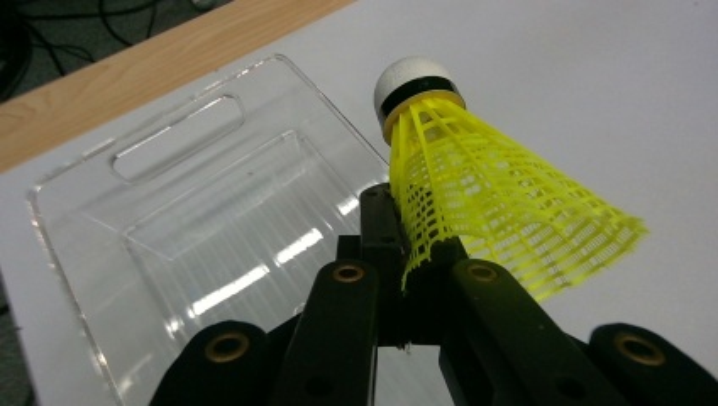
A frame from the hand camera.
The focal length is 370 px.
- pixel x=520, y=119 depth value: 11.5 inches
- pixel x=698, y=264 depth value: 9.7 inches
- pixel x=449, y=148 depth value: 3.3 inches
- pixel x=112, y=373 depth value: 8.8 inches
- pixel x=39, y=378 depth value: 8.9 inches
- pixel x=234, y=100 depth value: 11.9 inches
